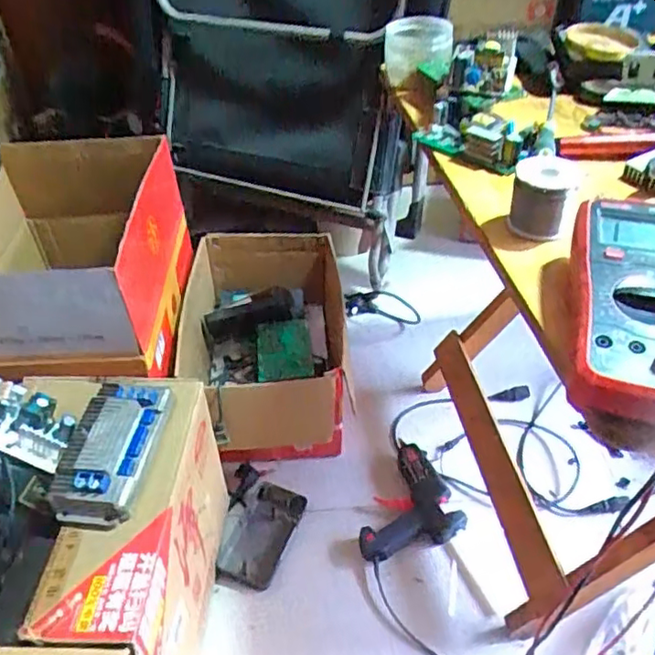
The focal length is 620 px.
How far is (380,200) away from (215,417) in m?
0.500

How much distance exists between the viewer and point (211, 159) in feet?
4.280

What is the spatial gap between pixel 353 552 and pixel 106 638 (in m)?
0.421

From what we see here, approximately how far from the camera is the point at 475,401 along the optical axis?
107.0 centimetres

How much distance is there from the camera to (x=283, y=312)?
3.800ft

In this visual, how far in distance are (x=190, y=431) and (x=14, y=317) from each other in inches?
11.18

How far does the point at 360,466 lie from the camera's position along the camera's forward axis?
1.007 meters

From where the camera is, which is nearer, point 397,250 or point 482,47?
point 482,47

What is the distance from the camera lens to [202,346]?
1.148 meters

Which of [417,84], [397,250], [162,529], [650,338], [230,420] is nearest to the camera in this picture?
[650,338]

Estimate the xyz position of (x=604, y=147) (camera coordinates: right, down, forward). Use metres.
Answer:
(0.270, -0.175, 0.607)

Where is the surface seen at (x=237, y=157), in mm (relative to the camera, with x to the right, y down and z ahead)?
(-183, -344, 1261)

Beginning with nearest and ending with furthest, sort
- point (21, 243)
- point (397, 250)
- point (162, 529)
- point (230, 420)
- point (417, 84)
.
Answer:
point (162, 529) → point (417, 84) → point (230, 420) → point (21, 243) → point (397, 250)

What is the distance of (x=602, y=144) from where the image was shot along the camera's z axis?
0.605 meters

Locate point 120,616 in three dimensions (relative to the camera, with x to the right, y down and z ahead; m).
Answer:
(-0.193, 0.268, 0.578)

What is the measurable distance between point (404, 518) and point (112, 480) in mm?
458

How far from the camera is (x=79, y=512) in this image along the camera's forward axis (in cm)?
64.6

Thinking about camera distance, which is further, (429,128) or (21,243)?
(21,243)

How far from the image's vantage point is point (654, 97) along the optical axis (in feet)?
2.135

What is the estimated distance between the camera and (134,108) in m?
1.361

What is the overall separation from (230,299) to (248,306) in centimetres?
7.7

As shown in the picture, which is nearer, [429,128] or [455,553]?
[429,128]

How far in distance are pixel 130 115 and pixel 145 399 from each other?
901 mm
